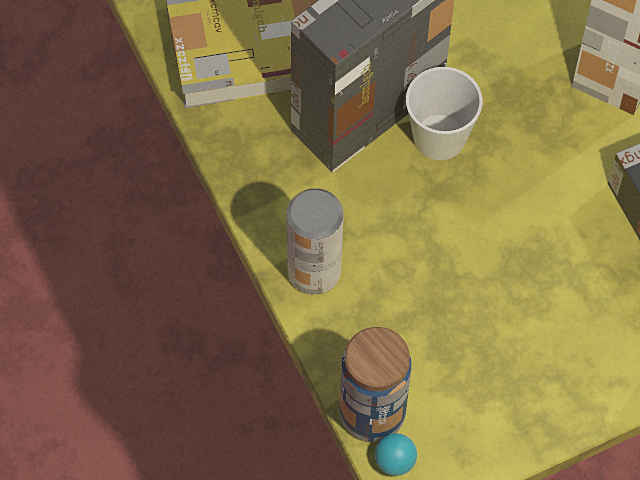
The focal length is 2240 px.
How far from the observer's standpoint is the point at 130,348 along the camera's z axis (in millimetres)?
2964

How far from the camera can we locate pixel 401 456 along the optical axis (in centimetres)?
208.5

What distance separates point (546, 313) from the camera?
219.0cm

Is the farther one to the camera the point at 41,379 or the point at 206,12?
the point at 41,379

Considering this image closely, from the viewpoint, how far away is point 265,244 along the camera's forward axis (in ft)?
7.282

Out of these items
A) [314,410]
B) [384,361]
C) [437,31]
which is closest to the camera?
[384,361]

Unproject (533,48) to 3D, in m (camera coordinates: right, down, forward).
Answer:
(0.221, -0.198, 2.319)

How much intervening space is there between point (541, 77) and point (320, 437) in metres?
0.775

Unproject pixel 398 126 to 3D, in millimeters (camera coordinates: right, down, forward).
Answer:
(80, -115, 2278)

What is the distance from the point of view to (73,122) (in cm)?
310.9

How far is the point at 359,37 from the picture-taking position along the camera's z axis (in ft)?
6.796

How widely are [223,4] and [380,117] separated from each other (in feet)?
0.690

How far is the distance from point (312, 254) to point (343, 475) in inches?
32.87

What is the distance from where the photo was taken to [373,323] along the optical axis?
7.165 feet

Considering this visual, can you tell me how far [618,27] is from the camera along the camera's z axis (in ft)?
7.096

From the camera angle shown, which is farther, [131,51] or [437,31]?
[131,51]

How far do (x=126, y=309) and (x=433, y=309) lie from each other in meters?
0.878
